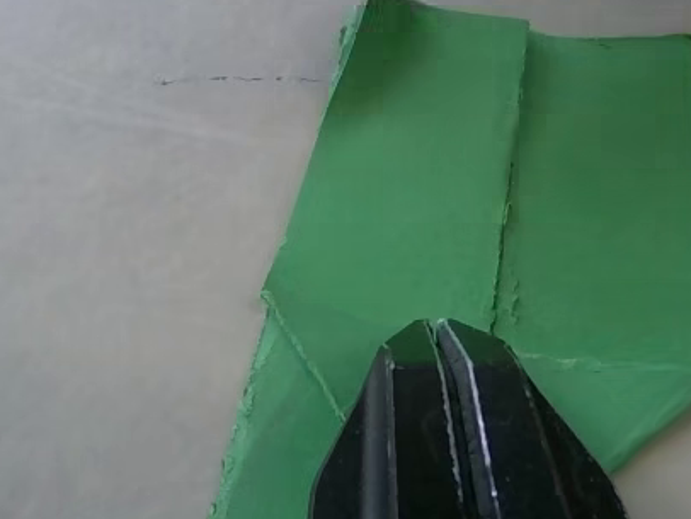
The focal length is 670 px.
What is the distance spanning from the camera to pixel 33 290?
4.53 inches

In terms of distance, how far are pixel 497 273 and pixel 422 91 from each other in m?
0.041

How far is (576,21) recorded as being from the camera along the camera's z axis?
14.5 cm

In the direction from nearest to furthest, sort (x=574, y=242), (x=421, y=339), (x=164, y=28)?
(x=421, y=339), (x=574, y=242), (x=164, y=28)

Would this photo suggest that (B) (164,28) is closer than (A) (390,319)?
No

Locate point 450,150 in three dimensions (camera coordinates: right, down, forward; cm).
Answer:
(1.9, -2.0, 12.2)

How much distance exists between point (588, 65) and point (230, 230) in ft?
0.258

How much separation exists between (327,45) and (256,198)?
42 millimetres

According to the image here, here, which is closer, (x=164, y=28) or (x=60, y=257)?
(x=60, y=257)

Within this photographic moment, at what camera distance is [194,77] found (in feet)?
0.464

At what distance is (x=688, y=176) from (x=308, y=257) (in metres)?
0.071

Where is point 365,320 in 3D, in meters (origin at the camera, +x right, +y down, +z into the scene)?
(0.003, 0.010, 0.106)

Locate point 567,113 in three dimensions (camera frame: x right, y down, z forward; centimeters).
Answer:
(4.2, -2.8, 12.6)

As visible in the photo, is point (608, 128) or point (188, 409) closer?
point (188, 409)

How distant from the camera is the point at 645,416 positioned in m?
0.094

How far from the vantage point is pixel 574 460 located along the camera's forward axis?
0.065m

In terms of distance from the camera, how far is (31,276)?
11.6 centimetres

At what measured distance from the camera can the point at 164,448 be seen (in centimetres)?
9.9

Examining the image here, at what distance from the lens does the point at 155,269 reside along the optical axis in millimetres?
117

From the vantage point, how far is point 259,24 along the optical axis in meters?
0.149

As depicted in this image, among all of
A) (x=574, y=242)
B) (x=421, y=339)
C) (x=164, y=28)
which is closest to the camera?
(x=421, y=339)

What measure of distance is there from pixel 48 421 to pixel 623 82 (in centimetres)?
12.1

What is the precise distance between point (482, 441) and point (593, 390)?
0.131ft
